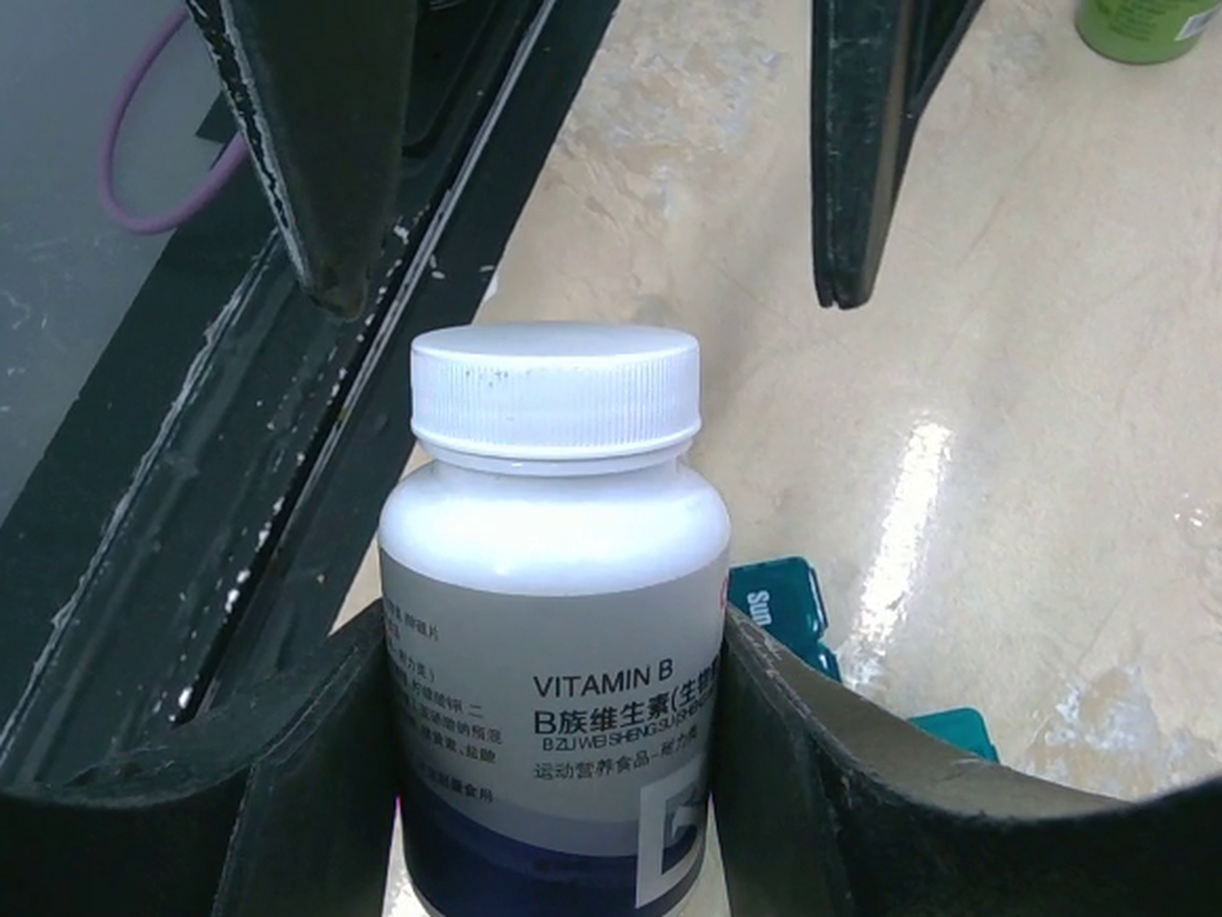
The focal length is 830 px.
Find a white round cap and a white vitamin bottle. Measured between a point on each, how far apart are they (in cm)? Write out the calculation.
White round cap: at (521, 391), depth ≈ 9.7 cm
White vitamin bottle: at (555, 563), depth ≈ 9.9 cm
Difference in the image plane ≈ 2.1 cm
Depth difference = 9.9 - 9.7 = 0.2 cm
Total distance = √(difference in the image plane² + depth difference²) = √(2.1² + 0.2²) = 2.1 cm
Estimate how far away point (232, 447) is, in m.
0.34
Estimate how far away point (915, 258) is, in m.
0.33
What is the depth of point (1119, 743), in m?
0.27
